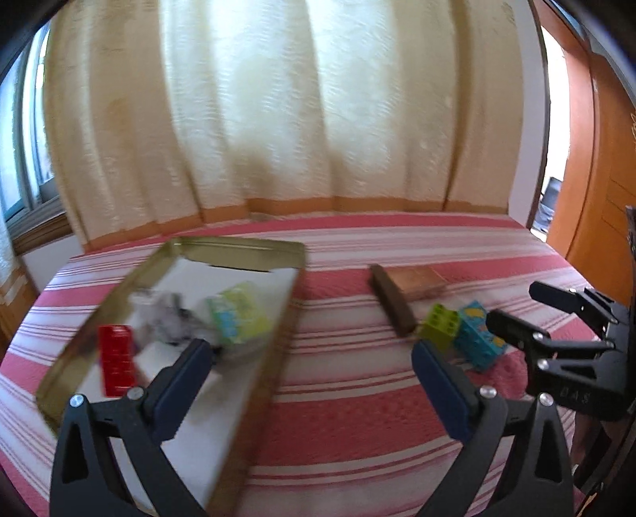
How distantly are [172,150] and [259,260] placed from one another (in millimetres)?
254

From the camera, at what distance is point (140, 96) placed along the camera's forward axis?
0.782 ft

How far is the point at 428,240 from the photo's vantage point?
0.375 m

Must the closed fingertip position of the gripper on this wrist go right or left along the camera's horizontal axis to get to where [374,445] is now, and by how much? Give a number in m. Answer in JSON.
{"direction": "right", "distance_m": 0.046}

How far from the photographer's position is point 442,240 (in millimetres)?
374

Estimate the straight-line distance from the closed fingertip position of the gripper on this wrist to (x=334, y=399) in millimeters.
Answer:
79

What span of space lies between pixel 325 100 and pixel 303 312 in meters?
0.348

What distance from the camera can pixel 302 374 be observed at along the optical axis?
191mm

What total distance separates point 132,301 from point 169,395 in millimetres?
173

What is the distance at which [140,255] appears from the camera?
0.358m

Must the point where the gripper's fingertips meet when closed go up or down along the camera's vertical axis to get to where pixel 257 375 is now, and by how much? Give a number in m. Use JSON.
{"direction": "down", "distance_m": 0.028}

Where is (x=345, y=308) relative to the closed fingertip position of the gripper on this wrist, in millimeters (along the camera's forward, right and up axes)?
(125, 37, -4)

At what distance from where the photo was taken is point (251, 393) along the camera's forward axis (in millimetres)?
123

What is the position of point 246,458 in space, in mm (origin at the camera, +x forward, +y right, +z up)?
(115, -40, -116)

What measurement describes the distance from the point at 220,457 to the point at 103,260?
43.8cm

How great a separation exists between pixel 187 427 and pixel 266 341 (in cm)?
9.8

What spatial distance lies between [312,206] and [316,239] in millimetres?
89

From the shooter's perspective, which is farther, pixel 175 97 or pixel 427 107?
pixel 427 107

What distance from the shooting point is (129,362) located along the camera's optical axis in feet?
0.494

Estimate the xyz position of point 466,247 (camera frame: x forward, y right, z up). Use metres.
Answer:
(0.357, 0.269, 0.042)

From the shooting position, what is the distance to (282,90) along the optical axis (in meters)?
0.291

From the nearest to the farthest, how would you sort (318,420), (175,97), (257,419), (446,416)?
(446,416) < (257,419) < (318,420) < (175,97)

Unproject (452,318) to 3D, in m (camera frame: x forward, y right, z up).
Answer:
(0.184, 0.124, -0.041)

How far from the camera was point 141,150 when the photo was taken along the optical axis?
0.299 meters

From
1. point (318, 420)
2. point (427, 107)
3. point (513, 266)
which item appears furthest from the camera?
point (427, 107)

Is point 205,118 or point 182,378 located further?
point 205,118
